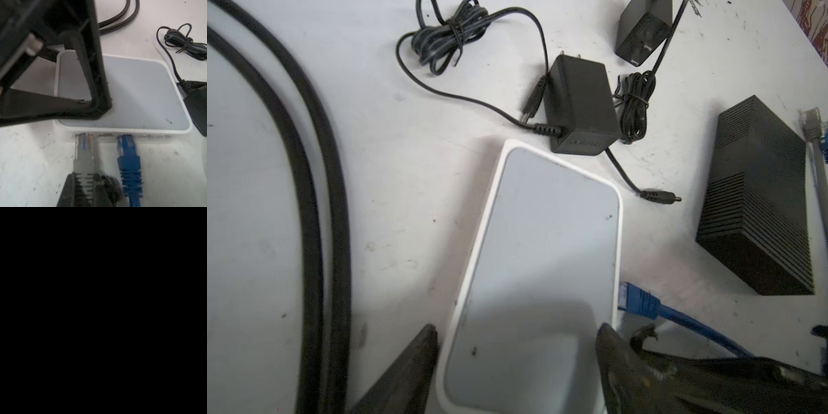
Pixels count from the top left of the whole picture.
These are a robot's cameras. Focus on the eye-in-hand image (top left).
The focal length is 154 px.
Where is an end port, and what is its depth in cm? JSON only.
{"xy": [83, 135], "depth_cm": 10.1}
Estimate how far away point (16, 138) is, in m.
0.109
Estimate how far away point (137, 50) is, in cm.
18.7
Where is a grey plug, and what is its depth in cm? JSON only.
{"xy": [84, 148], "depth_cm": 9.6}
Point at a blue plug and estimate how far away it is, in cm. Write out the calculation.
Location: (127, 148)
Edge pixels: (122, 184), (142, 182)
Span in the image = sqrt((142 - 122)^2 + (184 - 182)^2) = 20 px
Physical span: about 1.2 cm
Distance from the camera = focal length * physical span / span in the image = 154 * 1.2 / 20 = 9.2 cm
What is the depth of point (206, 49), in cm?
19.0
